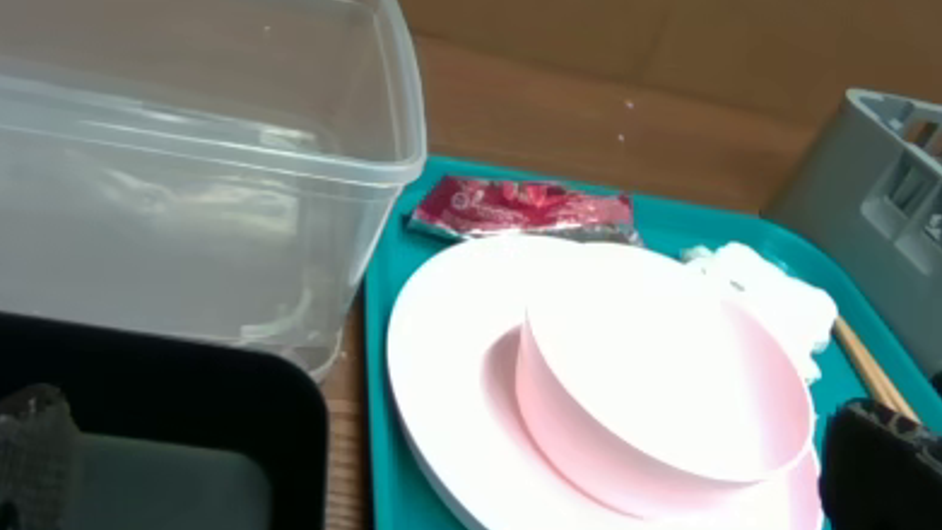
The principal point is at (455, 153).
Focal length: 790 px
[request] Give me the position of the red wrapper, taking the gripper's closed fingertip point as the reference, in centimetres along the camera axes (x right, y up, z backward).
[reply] (1.3, 0.6, -30.4)
